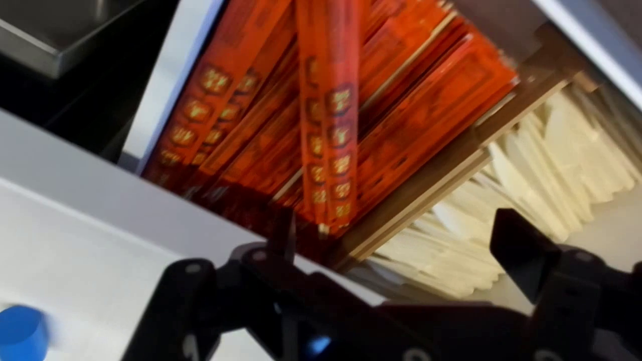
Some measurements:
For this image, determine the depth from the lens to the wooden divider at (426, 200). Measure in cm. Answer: 27.4
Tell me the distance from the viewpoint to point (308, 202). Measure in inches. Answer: 11.9
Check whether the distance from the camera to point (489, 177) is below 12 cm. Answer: Nope.
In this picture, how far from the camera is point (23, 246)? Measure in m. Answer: 0.215
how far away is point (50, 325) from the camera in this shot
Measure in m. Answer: 0.286
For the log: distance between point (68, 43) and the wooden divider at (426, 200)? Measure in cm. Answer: 24.7
